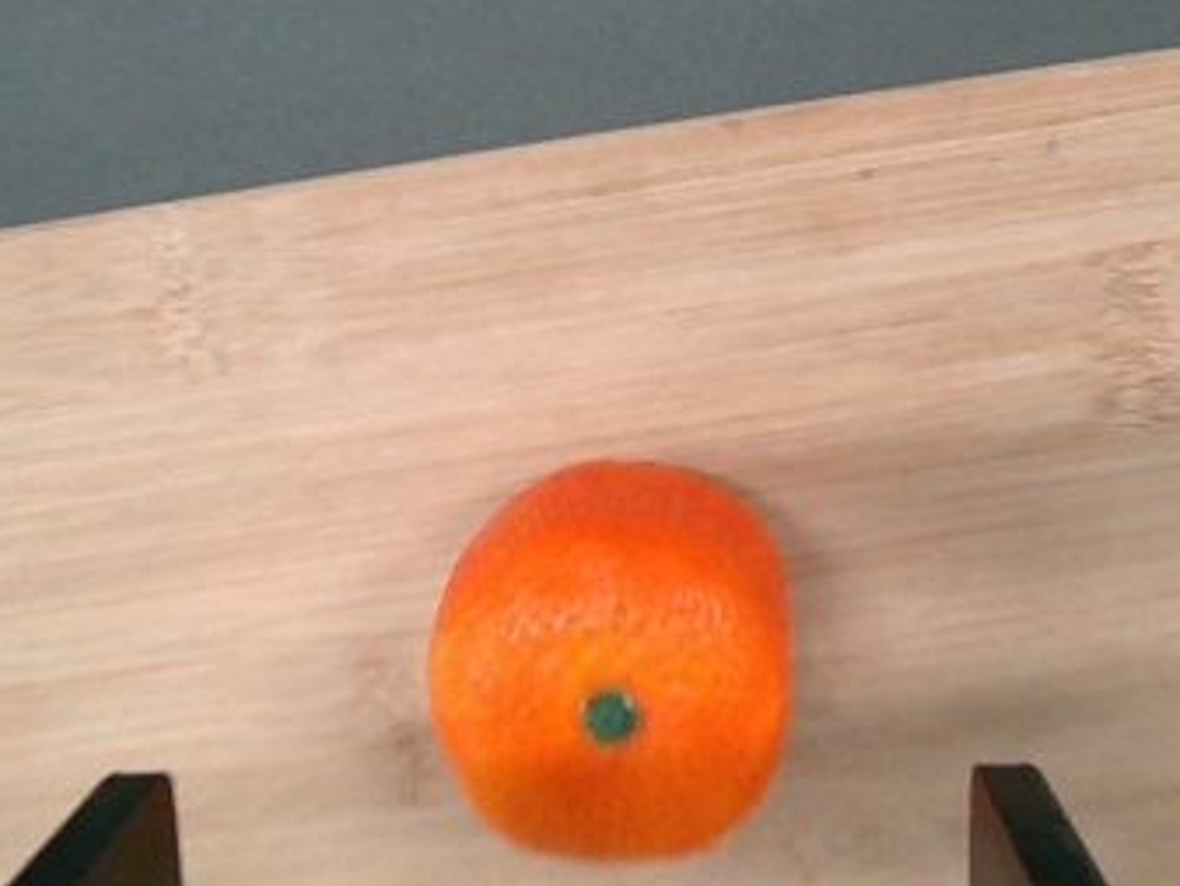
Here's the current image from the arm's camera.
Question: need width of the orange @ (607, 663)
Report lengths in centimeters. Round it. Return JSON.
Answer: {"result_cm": 6}

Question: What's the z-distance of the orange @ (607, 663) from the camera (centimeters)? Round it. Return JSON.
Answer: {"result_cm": 22}

